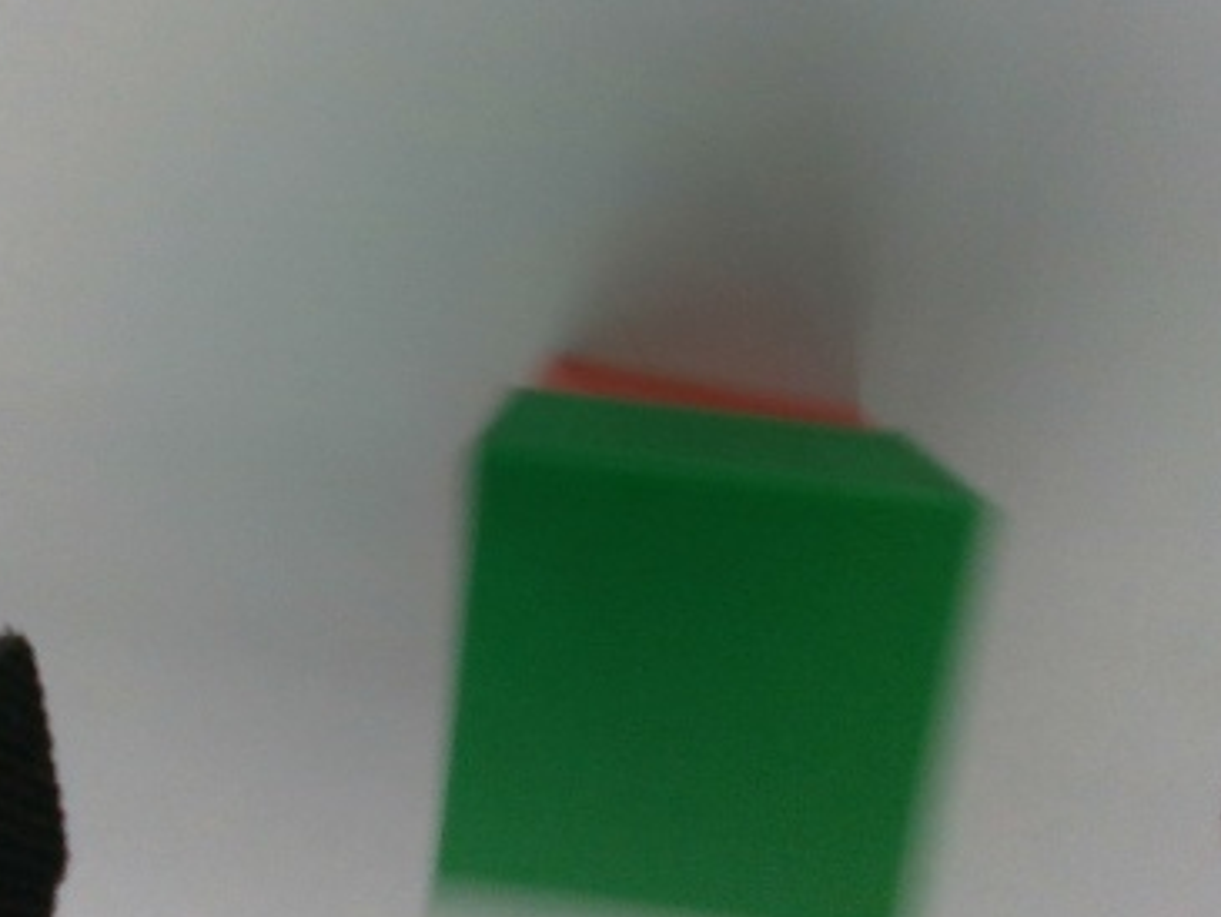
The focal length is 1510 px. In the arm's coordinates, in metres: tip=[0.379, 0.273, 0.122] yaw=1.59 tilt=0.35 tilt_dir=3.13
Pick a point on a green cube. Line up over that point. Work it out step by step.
Green cube: at (717, 553)
Spot straight below the gripper: (644, 715)
Gap right in the picture ≈ 0.007 m
Gap up in the picture ≈ 0.016 m
Picture right, in the arm's axes = (cos(yaw), sin(yaw)) = (cos(1.59), sin(1.59)) = (-0.019, 1.000)
Picture up, in the arm's axes = (-sin(yaw), cos(yaw)) = (-1.000, -0.019)
Move = gap right · picture right + gap up · picture up = 0.007 · (-0.019, 1.000) + 0.016 · (-1.000, -0.019) = (-0.016, 0.007) m
Target = tip + move = (0.379, 0.273) + (-0.016, 0.007) = (0.363, 0.280) m
Distance to move = √((-0.016)² + 0.007²) = 0.017 m
Lined up to begin with (within 0.02 m)? 0.017 < 0.02, so yes
